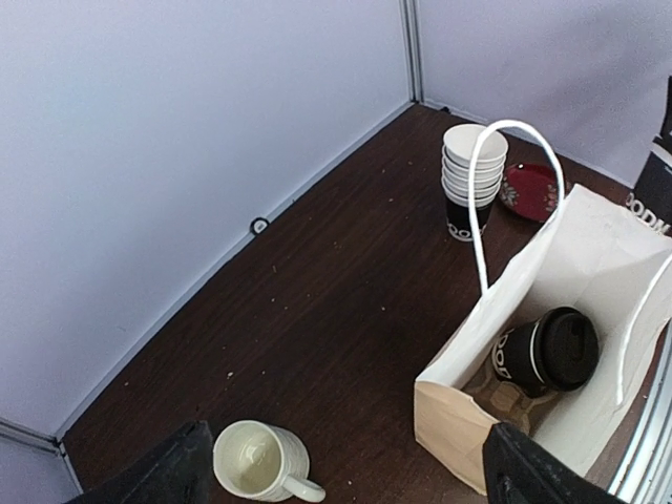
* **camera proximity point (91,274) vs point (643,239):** Point (643,239).
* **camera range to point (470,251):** 0.547 metres.
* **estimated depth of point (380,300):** 0.527 metres.
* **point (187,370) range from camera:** 0.513 metres.
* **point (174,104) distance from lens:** 0.448 metres.
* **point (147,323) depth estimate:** 0.581 metres.
